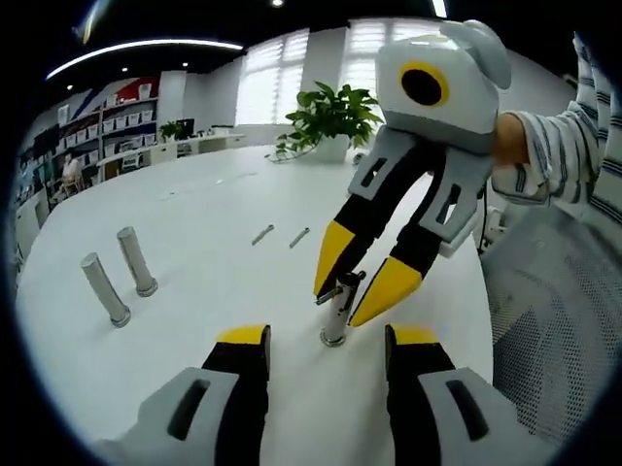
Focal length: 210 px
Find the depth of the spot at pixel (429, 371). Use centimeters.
6.0 cm.
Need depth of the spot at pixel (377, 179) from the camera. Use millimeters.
125 mm.
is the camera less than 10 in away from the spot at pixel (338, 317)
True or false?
True.
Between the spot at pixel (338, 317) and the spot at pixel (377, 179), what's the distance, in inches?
3.6 in.
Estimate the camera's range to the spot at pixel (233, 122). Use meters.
3.451 m.
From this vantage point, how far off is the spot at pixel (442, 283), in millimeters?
217 mm.
